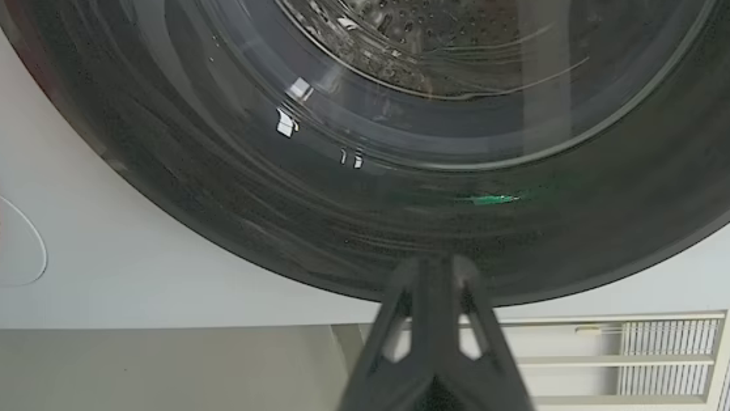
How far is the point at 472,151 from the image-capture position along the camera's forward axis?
426mm

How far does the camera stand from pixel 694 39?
34.9 centimetres

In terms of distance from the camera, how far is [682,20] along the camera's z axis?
350mm

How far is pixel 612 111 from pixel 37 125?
0.381 metres

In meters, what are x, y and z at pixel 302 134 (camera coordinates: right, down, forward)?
(-0.040, -0.047, 0.432)

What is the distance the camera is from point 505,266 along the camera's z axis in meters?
0.425

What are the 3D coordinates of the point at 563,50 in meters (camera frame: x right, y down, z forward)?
(0.125, -0.098, 0.389)

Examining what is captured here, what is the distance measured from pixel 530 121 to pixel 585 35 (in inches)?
2.53

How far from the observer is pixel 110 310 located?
1.715 feet

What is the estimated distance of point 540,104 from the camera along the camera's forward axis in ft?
1.328

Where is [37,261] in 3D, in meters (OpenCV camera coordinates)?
(-0.246, 0.042, 0.516)

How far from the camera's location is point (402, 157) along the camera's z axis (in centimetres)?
43.4

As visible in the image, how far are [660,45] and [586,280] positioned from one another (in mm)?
157

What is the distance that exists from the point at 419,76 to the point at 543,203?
0.389ft

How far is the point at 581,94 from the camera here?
393 millimetres

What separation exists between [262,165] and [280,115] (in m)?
0.035

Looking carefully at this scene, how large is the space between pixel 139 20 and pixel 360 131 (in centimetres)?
14.7

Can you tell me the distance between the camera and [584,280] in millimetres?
409
